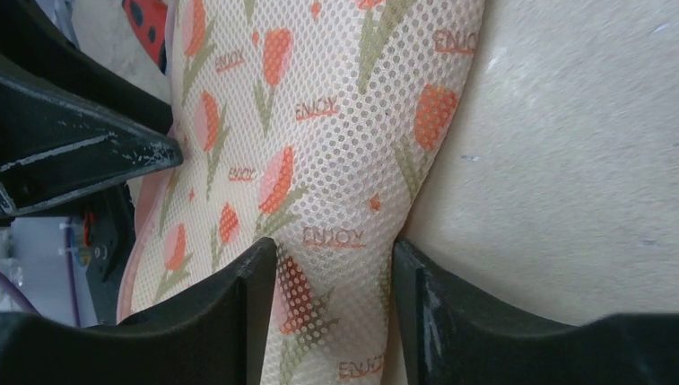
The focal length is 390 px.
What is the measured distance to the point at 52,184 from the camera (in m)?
0.19

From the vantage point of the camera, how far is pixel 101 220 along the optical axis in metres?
0.36

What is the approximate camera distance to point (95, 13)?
42.7cm

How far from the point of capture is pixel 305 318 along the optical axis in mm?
144

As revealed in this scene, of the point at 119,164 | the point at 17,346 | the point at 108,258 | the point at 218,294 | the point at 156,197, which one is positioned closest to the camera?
the point at 17,346

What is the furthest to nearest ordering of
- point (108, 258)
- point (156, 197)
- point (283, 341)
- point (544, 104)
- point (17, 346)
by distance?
point (108, 258), point (156, 197), point (283, 341), point (544, 104), point (17, 346)

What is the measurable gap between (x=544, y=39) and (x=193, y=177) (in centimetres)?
17.3

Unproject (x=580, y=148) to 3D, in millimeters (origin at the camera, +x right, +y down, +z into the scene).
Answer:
(69, -13, 112)

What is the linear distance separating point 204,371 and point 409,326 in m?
0.06

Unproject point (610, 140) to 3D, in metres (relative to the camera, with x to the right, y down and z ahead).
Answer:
(0.074, -0.014, 0.107)

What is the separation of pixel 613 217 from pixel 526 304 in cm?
3.6

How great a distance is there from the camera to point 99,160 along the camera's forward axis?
0.629 feet

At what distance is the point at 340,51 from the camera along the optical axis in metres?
0.13

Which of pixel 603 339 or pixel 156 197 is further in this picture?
pixel 156 197

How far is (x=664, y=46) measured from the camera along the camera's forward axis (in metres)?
0.10

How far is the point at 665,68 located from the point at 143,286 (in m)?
0.27

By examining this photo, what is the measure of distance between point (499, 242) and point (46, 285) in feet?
2.16

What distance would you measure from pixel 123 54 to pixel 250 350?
362 millimetres

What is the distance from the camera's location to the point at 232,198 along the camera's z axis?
0.18 meters

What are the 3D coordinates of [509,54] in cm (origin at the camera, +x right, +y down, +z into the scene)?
(5.4, -4.4, 12.6)

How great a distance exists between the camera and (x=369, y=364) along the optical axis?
0.15 meters

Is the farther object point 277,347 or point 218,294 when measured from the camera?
point 277,347
